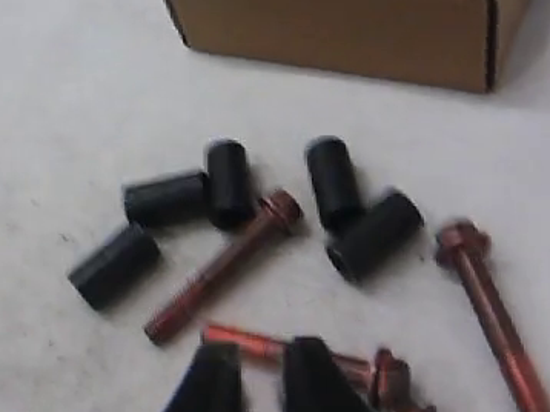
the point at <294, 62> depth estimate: 34.4 cm
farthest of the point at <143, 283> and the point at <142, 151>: the point at <142, 151>
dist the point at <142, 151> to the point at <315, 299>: 12.1 cm
